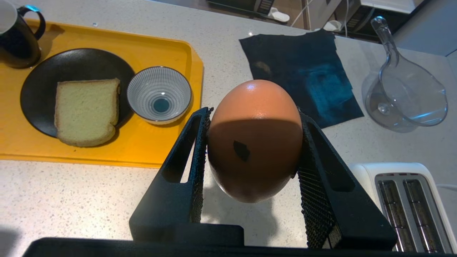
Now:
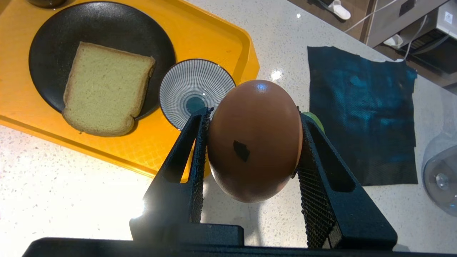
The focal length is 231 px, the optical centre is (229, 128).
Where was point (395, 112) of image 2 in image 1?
[326, 67]
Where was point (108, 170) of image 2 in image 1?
[104, 173]
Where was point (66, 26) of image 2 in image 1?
[44, 75]
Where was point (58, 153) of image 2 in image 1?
[61, 170]
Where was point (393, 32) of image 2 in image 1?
[327, 17]
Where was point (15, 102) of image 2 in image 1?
[17, 141]
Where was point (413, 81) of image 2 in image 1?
[333, 41]
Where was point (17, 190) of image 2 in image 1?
[34, 207]
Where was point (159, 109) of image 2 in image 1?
[134, 114]
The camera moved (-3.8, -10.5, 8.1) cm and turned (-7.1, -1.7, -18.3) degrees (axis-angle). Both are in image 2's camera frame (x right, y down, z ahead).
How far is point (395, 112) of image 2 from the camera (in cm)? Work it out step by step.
Same point in image 1: (326, 67)
Lens distortion: small
Without the rotation = (326, 67) rotated by (7.1, 1.7, 18.3) degrees = (357, 72)
Shift in y = 72 - 112 = -40 px
Pixels from centre = 72 - 128 = -56 px
Depth = (focal length × move down - pixels from centre × move ahead) / shift = (231 × (-10.5) - (-56) × 8.1) / (-40) = (-2425.5 - (-453.6)) / (-40) = -1971.9 / (-40) = 49.3 cm
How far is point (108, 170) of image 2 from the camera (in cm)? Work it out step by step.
Same point in image 1: (104, 173)
Lens distortion: small
Without the rotation = (104, 173) rotated by (7.1, 1.7, 18.3) degrees = (110, 105)
Shift in y = 105 - 170 = -65 px
Pixels from centre = 105 - 128 = -23 px
Depth = (focal length × move down - pixels from centre × move ahead) / shift = (231 × (-10.5) - (-23) × 8.1) / (-65) = (-2425.5 - (-186.3)) / (-65) = -2239.2 / (-65) = 34.4 cm
